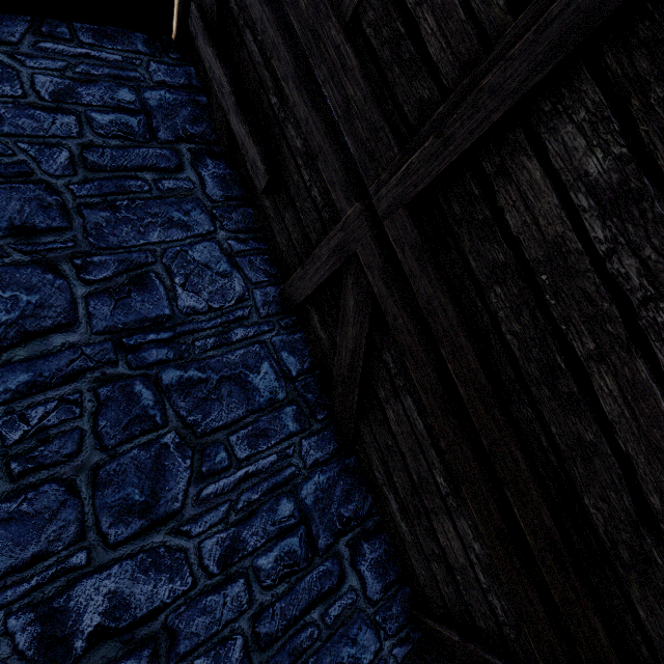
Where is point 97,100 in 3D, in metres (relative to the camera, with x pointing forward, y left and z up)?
(2.75, 1.95, 1.92)

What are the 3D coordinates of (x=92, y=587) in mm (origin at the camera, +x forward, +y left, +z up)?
(1886, 1358, -1453)

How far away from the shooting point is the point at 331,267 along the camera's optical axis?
228cm

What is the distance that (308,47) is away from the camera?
1.90 m

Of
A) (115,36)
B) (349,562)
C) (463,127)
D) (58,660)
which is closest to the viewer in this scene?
(463,127)

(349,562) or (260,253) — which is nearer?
(349,562)

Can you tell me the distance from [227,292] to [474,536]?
8.15 ft

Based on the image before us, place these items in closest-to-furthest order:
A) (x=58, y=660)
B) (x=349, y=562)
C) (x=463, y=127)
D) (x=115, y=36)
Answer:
(x=463, y=127), (x=58, y=660), (x=349, y=562), (x=115, y=36)

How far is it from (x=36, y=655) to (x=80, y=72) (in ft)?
13.1

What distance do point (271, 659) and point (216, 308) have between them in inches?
97.0

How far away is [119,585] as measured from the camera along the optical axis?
1942mm

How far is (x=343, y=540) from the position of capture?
2.65 m

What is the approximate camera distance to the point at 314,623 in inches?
93.4

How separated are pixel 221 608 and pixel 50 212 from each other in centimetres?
293

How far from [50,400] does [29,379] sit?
0.58 feet

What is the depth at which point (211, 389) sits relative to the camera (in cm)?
250

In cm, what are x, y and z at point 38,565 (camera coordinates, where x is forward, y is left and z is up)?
(181, 160, -128)

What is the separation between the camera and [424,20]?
1383 mm

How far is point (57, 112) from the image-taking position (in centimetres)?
257

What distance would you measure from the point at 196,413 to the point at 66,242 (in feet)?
4.95

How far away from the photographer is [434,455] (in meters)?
2.12

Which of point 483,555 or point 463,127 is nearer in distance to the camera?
point 463,127

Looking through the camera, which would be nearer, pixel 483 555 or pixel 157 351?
pixel 483 555
